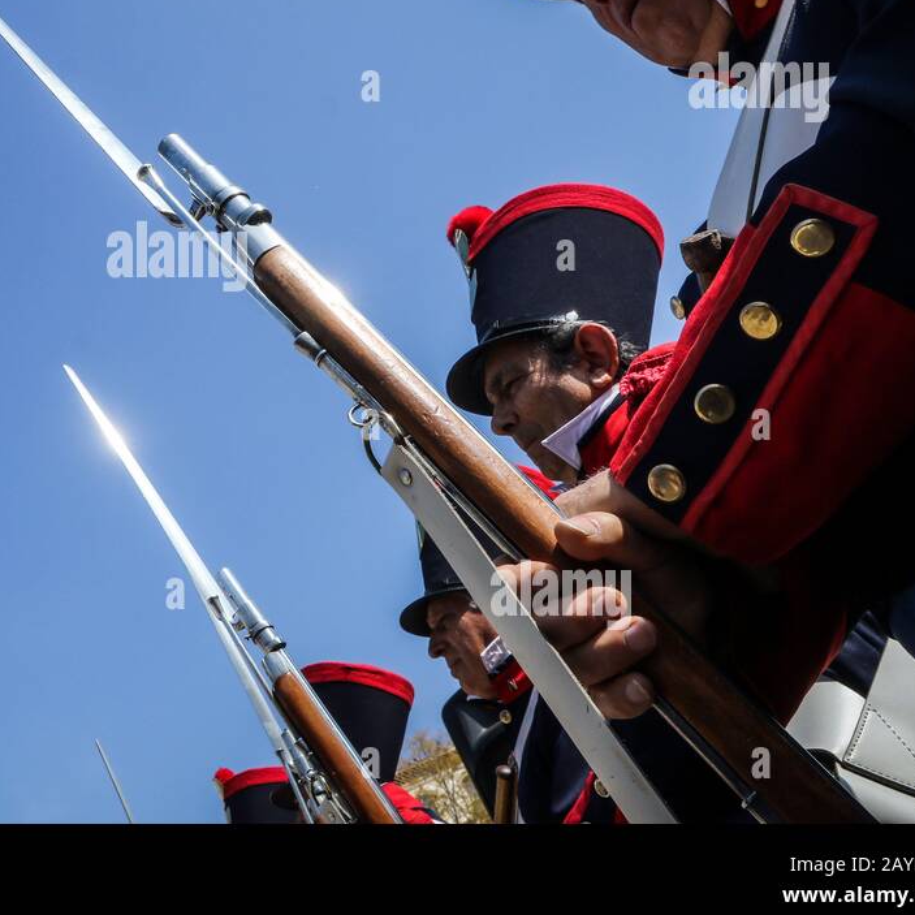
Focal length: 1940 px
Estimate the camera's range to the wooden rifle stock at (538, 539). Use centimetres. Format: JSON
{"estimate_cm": 153}
